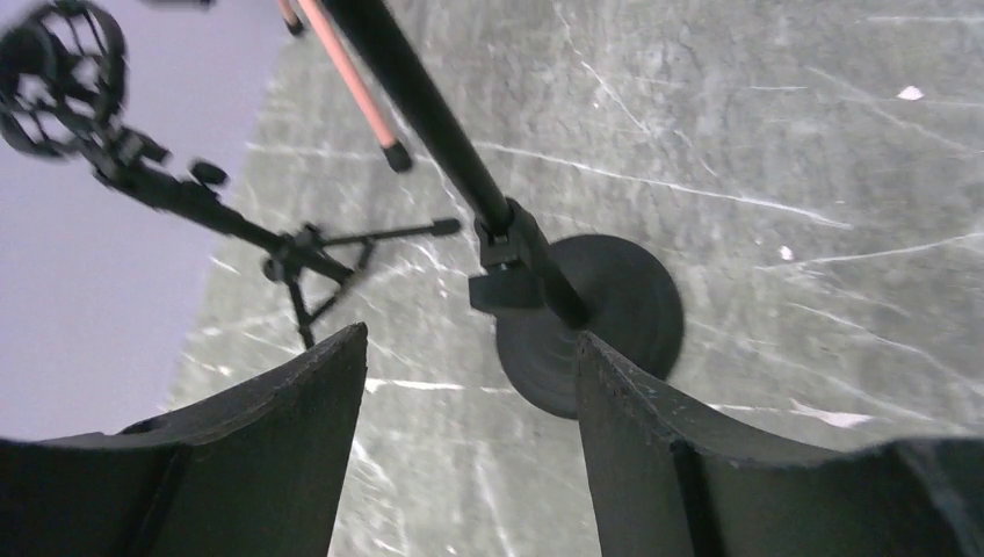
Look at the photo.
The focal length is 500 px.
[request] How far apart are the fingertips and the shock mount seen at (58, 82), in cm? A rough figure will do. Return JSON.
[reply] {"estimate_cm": 30}
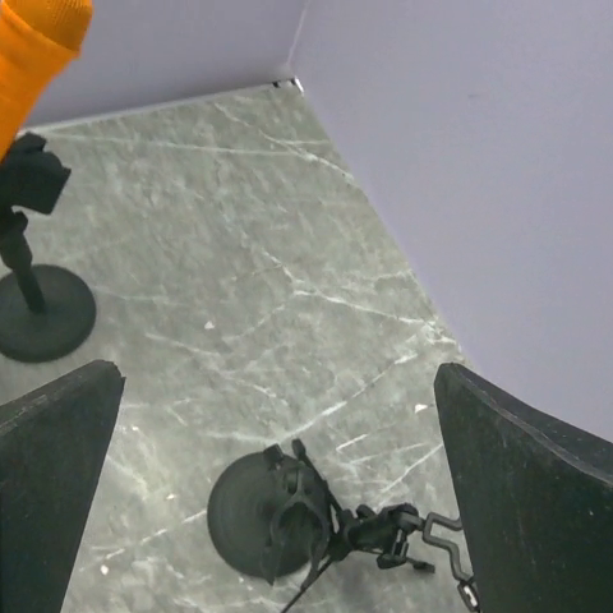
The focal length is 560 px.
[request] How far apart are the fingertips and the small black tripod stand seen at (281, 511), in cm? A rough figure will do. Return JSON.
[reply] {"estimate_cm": 24}
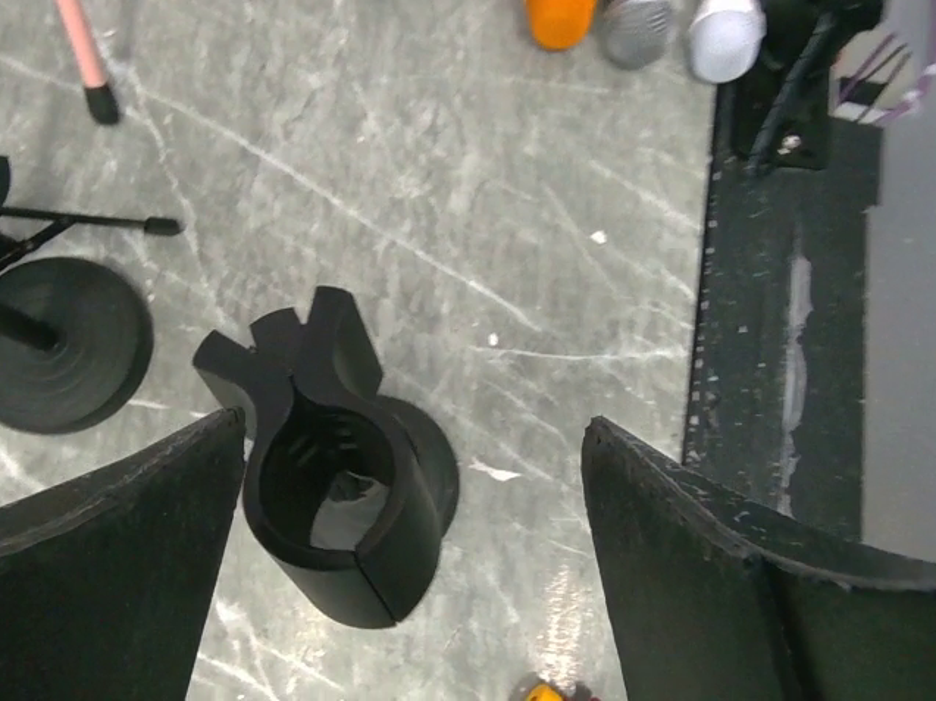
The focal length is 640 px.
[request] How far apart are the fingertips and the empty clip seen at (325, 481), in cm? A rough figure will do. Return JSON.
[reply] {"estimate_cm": 5}
